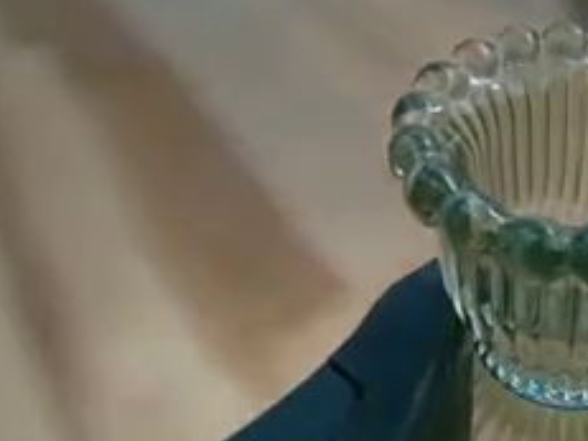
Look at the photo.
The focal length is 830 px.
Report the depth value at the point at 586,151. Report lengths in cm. 9.2
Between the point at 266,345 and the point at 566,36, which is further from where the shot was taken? point at 266,345
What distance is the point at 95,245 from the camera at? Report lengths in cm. 31.0
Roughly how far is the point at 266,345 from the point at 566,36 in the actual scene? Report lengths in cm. 18.0
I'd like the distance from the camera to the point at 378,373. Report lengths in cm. 7.4
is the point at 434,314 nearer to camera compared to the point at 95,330 yep
